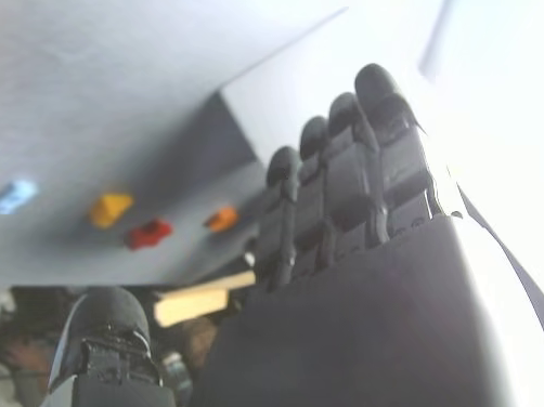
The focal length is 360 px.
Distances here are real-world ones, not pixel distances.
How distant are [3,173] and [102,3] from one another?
0.535 ft

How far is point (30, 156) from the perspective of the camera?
283 millimetres

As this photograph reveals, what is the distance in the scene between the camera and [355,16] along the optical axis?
307 mm

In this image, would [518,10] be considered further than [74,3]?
Yes

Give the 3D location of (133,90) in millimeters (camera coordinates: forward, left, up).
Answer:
(275, 104, 85)

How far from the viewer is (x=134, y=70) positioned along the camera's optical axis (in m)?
0.26

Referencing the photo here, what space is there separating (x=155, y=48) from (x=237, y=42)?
0.07 metres

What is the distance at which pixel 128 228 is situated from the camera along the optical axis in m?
0.48

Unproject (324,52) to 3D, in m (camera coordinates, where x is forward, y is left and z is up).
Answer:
(0.305, -0.045, 0.128)

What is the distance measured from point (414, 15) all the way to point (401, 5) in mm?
37

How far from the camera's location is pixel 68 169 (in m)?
0.32

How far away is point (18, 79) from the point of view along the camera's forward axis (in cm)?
22.3

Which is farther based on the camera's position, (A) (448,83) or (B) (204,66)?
(A) (448,83)

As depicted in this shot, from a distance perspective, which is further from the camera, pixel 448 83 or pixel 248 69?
pixel 448 83

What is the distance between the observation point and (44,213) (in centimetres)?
35.9

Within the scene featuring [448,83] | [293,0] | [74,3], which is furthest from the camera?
[448,83]

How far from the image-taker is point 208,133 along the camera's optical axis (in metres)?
0.38

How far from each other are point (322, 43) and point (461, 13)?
185mm

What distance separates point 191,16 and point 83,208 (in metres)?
0.24

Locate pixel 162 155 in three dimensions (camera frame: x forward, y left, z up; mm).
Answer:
(369, 111, 49)

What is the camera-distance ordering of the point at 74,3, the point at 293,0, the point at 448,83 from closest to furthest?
the point at 74,3 → the point at 293,0 → the point at 448,83

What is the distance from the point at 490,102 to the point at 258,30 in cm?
30.7

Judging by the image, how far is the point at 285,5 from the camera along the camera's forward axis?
276mm
